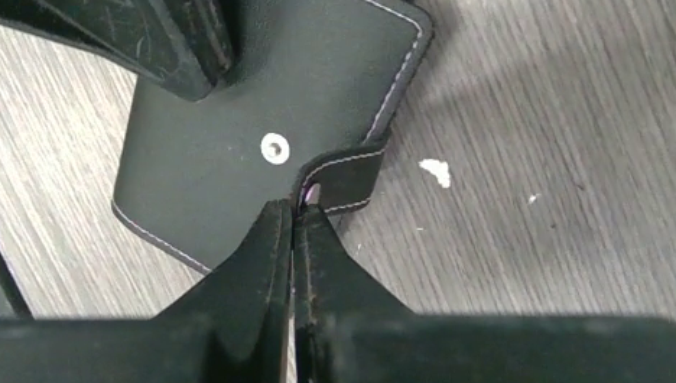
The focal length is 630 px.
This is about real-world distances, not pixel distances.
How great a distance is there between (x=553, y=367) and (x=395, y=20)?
0.130 metres

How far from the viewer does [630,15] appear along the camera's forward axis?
0.499 feet

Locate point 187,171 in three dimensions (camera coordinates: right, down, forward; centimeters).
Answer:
(-4.5, -0.6, 18.5)

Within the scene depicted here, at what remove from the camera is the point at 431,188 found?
7.31 inches

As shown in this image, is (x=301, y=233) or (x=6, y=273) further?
(x=6, y=273)

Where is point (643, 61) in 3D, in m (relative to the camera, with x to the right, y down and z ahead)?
(0.075, -0.032, 0.155)

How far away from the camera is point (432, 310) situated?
200 millimetres

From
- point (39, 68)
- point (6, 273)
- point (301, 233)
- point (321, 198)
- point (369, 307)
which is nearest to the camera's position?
point (369, 307)

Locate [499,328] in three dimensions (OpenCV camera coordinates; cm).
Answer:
(0.9, 0.7, 3.5)

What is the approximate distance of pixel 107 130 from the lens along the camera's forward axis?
21.7 cm

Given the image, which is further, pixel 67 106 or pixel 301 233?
pixel 67 106

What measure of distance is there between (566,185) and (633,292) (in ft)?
0.116

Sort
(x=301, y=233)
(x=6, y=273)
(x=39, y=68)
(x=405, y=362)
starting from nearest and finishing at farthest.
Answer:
(x=405, y=362), (x=301, y=233), (x=39, y=68), (x=6, y=273)

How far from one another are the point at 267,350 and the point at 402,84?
0.338 ft

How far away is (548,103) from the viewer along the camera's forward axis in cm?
16.6

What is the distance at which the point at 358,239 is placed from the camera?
0.655ft

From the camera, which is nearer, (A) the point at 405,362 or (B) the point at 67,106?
(A) the point at 405,362

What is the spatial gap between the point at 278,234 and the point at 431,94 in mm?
77

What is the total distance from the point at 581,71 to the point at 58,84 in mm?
172

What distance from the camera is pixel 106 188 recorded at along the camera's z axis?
228 millimetres

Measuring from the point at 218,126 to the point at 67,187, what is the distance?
0.091 metres

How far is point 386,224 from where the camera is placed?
19.5 cm

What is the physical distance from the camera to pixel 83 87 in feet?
0.703
